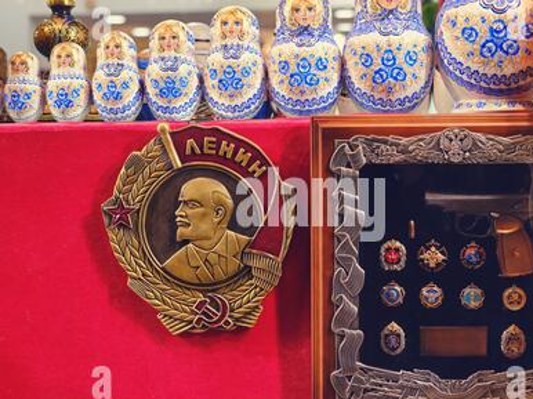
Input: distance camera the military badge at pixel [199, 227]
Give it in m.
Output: 1.68 m.
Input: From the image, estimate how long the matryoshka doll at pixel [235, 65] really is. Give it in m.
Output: 0.17 m.
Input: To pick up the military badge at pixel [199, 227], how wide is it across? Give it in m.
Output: 0.27 m.
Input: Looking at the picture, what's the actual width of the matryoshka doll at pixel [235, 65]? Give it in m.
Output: 0.08 m.
